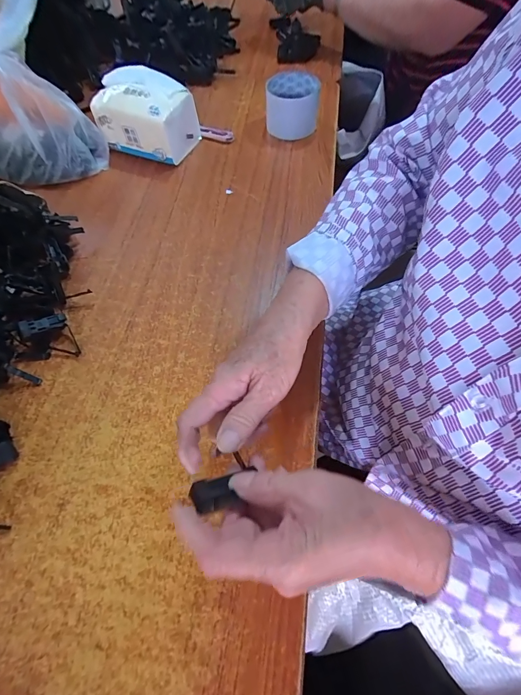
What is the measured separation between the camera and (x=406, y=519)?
0.649ft

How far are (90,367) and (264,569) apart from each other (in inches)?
11.16

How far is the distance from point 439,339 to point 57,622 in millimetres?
363

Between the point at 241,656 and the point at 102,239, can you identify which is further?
the point at 102,239

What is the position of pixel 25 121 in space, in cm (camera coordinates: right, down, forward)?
(-32.5, -31.3, 45.7)

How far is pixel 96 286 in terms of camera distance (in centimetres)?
41.5

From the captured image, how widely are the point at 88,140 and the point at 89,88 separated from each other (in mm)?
203

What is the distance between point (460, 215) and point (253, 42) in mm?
750

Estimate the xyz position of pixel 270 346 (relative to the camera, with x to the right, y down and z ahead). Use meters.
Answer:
(0.008, -0.001, 0.249)

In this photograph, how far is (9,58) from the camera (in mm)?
427

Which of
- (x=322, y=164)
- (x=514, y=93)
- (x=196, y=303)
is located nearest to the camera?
(x=514, y=93)

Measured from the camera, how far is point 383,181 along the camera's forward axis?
296 mm

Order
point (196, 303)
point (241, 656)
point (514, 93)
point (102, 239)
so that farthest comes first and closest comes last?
point (102, 239), point (196, 303), point (241, 656), point (514, 93)

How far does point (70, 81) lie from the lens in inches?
24.97

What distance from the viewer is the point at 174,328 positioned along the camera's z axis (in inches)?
15.28

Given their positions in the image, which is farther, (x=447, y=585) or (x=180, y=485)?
(x=180, y=485)

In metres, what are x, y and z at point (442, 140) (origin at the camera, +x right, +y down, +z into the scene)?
(0.149, -0.169, 0.270)

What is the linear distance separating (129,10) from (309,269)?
77.2 cm

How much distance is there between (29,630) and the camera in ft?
0.852

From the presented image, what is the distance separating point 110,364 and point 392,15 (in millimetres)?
747

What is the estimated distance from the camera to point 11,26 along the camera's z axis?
426mm

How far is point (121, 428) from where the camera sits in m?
0.334
